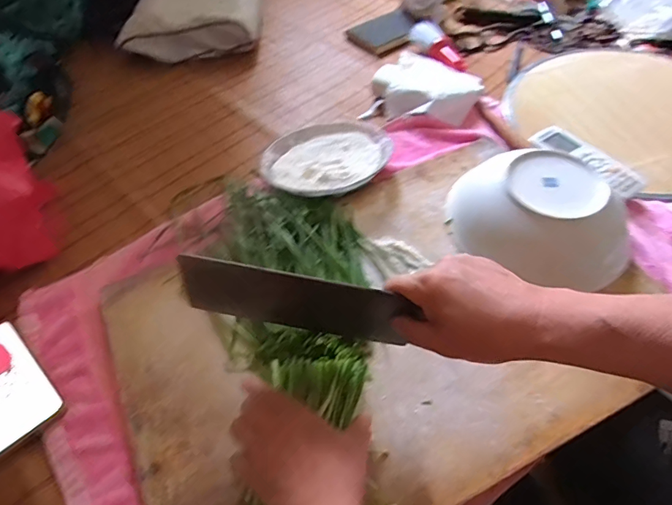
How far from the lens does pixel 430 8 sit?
2.932ft

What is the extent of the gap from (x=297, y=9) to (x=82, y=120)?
0.508 m

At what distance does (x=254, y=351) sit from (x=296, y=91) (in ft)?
1.670

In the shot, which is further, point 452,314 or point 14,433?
point 14,433

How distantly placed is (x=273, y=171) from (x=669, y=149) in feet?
1.835

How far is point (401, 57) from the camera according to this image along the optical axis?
75.7cm

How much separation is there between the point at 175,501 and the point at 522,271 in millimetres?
414

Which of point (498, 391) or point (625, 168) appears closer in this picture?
point (498, 391)

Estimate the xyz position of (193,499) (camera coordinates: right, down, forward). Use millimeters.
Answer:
(-128, 222, 381)

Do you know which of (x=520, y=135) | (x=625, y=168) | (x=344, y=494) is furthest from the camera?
(x=520, y=135)

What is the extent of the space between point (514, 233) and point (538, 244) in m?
0.027

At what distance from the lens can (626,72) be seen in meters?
0.732

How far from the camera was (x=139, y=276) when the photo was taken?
527mm

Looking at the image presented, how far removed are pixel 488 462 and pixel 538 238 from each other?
23.1 cm

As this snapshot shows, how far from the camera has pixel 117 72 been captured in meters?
0.826

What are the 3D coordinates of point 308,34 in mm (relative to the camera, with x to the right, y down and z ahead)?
(-57, -443, 905)

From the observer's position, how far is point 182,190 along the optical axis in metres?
0.632

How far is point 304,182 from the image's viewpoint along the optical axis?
57.8cm

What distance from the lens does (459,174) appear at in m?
0.608

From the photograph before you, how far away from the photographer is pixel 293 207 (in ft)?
1.791

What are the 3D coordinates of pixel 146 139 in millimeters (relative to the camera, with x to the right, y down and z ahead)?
(-305, -182, 697)

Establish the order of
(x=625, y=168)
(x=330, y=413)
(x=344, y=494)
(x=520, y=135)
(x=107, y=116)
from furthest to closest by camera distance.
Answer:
1. (x=107, y=116)
2. (x=520, y=135)
3. (x=625, y=168)
4. (x=330, y=413)
5. (x=344, y=494)

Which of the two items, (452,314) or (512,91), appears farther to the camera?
(512,91)
